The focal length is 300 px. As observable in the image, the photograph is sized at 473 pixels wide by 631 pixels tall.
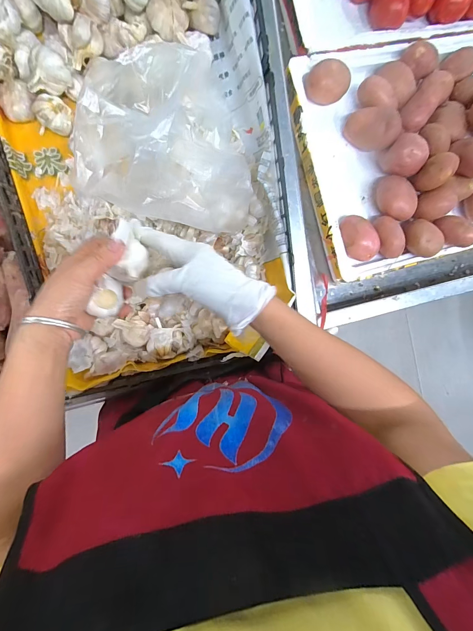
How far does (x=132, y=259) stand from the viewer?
13.28 inches

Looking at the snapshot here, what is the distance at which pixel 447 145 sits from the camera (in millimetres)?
663

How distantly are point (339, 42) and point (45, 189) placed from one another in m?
0.68

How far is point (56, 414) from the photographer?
0.32 metres

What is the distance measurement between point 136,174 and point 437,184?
0.64 metres

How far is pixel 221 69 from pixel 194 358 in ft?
1.48

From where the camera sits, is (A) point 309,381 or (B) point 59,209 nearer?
(A) point 309,381

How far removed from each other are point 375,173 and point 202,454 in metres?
0.72

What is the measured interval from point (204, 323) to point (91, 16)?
43.8 centimetres

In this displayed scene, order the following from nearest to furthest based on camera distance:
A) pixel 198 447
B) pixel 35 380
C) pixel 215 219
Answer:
pixel 198 447 < pixel 35 380 < pixel 215 219

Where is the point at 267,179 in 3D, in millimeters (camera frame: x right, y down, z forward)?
(45, -200, 448)

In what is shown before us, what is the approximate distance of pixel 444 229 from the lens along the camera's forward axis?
2.287 ft

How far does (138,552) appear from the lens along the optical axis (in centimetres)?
17.4

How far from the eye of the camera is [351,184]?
687 mm

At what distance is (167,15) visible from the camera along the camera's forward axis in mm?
416

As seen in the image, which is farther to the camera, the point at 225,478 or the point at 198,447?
the point at 198,447

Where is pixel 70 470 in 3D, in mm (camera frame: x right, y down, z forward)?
(-141, 132, 258)

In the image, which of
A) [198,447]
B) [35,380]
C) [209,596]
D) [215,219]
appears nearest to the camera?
[209,596]

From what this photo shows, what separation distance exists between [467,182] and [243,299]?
2.307 feet

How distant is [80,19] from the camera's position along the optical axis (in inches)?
15.39

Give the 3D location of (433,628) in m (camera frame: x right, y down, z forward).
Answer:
(0.090, 0.143, 0.140)

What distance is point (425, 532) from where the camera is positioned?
166 millimetres

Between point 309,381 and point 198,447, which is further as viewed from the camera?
point 309,381
